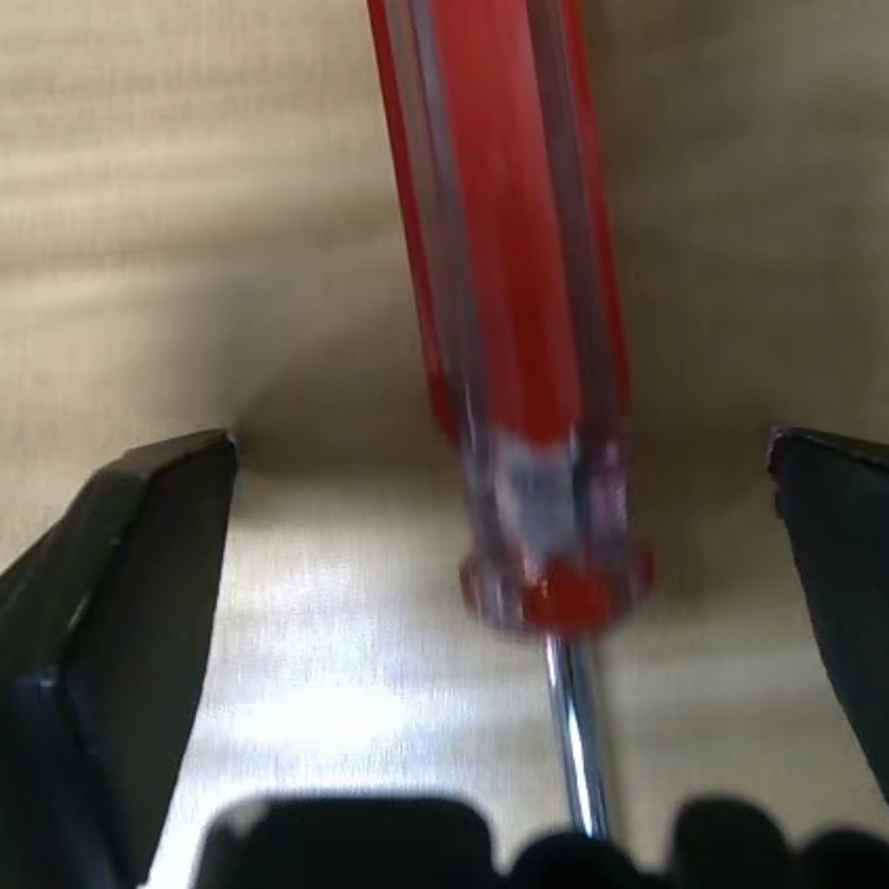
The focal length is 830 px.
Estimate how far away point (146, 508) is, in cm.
7.4
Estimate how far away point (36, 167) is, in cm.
10.5
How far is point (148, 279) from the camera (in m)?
0.10
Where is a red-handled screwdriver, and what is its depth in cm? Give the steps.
Pixel: (498, 258)
Endpoints: (426, 369), (624, 338)
Span in pixels = √((624 - 426)² + (369 - 338)²) = 200 px
True span ≈ 2.1 cm
Distance = focal length × true span / span in pixels = 830 × 2.1 / 200 = 8.7 cm
